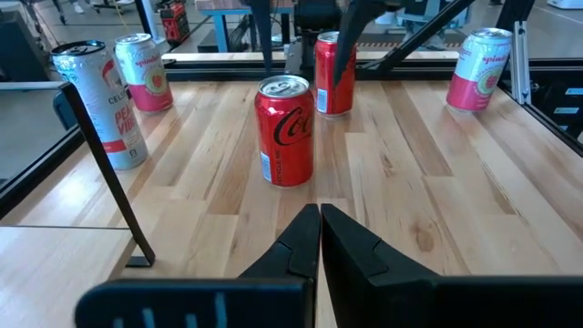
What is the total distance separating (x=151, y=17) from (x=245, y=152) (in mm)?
4188

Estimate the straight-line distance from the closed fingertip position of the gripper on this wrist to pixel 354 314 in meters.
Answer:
0.045

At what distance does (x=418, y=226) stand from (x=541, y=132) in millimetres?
303

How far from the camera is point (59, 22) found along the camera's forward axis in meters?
4.226

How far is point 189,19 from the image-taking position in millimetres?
4169

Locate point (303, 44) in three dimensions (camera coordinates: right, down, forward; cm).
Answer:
(2.1, -24.8, 59.6)

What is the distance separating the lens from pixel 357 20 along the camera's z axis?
264 mm

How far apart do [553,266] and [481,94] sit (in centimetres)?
29.6

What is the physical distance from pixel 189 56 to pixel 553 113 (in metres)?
0.853

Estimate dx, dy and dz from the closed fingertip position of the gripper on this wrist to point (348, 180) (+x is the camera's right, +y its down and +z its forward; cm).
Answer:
(5.9, -0.1, 26.5)

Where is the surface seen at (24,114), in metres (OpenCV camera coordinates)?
(-2.268, -0.441, 2.458)

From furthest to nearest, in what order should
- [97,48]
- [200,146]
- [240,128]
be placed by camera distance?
[240,128] → [200,146] → [97,48]

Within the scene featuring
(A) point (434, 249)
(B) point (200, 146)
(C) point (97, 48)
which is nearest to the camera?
(A) point (434, 249)

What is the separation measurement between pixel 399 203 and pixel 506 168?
6.63 inches

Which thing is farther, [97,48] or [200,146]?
[200,146]

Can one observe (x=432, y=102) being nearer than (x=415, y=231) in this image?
No

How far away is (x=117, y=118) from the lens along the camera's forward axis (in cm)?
36.3

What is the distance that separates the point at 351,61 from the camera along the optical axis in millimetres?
449

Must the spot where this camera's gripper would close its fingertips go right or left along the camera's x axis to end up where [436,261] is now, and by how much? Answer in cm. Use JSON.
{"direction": "right", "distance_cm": 12.7}

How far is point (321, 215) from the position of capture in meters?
0.094

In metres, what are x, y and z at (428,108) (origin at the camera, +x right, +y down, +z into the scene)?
(0.236, -0.101, 0.514)

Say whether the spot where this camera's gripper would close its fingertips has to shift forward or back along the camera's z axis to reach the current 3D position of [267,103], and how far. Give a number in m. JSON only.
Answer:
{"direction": "forward", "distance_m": 0.193}

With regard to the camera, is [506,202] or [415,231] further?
[506,202]

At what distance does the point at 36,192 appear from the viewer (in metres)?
0.373

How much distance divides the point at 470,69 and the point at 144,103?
0.544 meters

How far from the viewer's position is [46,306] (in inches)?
8.26

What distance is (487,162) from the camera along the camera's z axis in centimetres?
39.4
